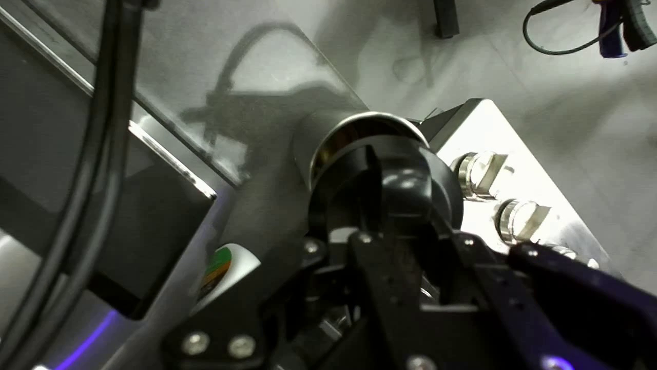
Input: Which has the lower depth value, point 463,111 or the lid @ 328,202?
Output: the lid @ 328,202
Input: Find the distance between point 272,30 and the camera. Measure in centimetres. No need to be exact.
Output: roughly 38cm
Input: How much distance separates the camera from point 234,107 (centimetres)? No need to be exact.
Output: roughly 39cm
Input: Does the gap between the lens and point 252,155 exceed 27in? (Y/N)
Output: N
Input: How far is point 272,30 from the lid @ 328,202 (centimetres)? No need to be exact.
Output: roughly 27cm
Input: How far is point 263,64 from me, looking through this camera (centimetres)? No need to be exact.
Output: roughly 39cm
